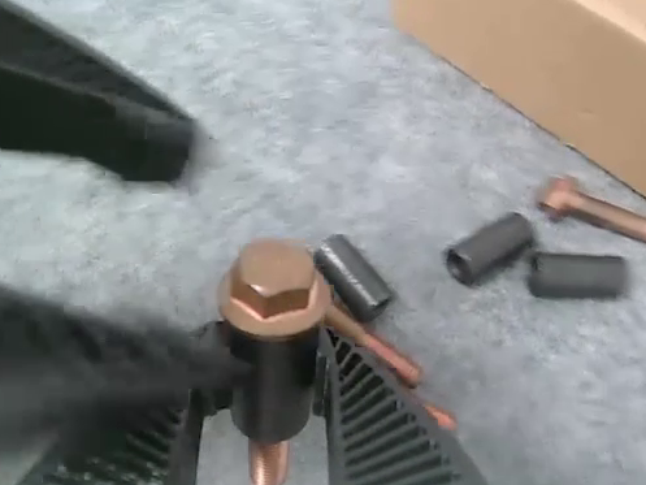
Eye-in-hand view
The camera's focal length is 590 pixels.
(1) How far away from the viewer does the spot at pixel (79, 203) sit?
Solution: The spot at pixel (79, 203) has a depth from the camera of 25.7cm.
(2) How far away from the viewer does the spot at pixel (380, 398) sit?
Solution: The spot at pixel (380, 398) has a depth from the camera of 10.8cm.
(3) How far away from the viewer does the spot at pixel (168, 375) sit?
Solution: The spot at pixel (168, 375) has a depth from the camera of 9.3cm.
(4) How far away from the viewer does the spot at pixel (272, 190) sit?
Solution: The spot at pixel (272, 190) has a depth from the camera of 26.6cm.
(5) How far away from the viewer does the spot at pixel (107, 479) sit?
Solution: The spot at pixel (107, 479) has a depth from the camera of 8.3cm.
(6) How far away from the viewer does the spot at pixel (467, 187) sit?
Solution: The spot at pixel (467, 187) has a depth from the camera of 27.3cm.
